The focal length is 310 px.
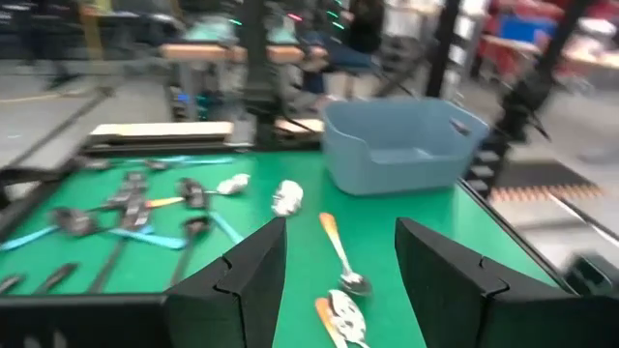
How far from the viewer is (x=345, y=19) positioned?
220.8 centimetres

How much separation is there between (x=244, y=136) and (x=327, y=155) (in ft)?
0.744

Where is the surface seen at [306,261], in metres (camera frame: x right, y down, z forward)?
(-0.009, 0.110, 0.408)

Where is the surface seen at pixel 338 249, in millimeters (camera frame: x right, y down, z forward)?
(36, 100, 430)

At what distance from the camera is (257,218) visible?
0.479m

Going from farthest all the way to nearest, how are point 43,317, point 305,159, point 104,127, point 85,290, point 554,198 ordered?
point 554,198, point 104,127, point 305,159, point 85,290, point 43,317

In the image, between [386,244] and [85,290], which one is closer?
[85,290]

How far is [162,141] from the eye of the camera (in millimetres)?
674

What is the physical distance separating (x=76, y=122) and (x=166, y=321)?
3406mm

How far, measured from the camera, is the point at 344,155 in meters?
0.501

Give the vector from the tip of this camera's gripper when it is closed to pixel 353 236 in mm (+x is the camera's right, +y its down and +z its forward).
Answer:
(49, 67, 346)

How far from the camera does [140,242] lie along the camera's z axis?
0.425m

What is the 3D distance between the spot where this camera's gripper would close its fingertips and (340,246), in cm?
33.5

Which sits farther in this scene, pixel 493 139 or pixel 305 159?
pixel 493 139

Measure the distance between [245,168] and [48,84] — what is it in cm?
415.9

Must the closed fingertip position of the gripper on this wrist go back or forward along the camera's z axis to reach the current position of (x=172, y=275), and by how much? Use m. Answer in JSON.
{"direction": "forward", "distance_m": 0.271}

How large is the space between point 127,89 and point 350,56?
269.6cm

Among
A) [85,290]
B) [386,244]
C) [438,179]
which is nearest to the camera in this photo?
[85,290]

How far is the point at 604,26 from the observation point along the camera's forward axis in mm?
2661

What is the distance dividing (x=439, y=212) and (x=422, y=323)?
0.463 m

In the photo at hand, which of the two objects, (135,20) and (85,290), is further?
(135,20)

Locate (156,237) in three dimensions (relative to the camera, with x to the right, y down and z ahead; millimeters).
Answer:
(-218, 84, 434)

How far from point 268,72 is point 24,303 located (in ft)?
1.928

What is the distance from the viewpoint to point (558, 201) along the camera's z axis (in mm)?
1980

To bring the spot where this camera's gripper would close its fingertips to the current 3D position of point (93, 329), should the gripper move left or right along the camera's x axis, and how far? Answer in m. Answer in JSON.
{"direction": "left", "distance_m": 0.036}

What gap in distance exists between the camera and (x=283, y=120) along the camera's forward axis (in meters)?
0.670

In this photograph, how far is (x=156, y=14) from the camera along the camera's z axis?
3296 millimetres
